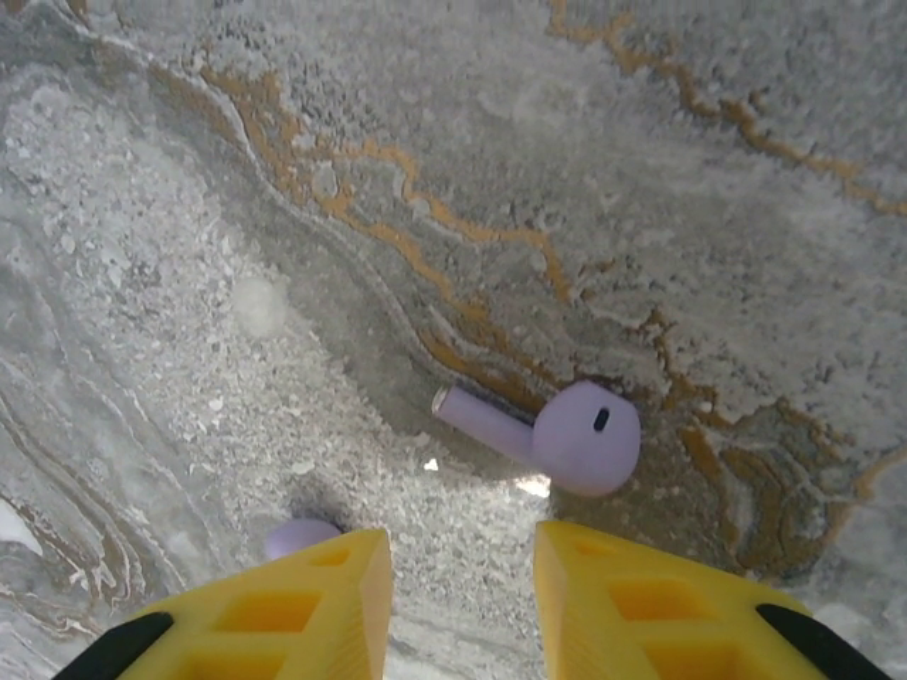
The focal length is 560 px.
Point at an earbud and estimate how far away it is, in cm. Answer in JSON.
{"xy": [298, 534], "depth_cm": 11.0}
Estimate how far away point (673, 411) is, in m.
0.084
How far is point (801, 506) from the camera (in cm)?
8.3
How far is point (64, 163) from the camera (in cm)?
10.8
